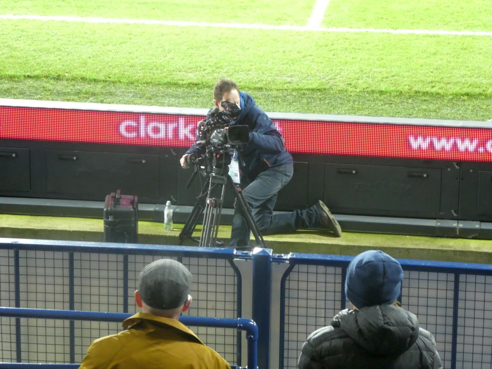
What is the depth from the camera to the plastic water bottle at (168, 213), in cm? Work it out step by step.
Edges: (168, 200), (168, 230)
Actual span parallel to the image plane ≈ 33.7 cm
Span in pixels = 230 − 200 = 30 px
Focal length ≈ 1510 px
Depth = focal length × actual span / span in pixels = 1510 × 33.7 / 30 = 1696.2 cm
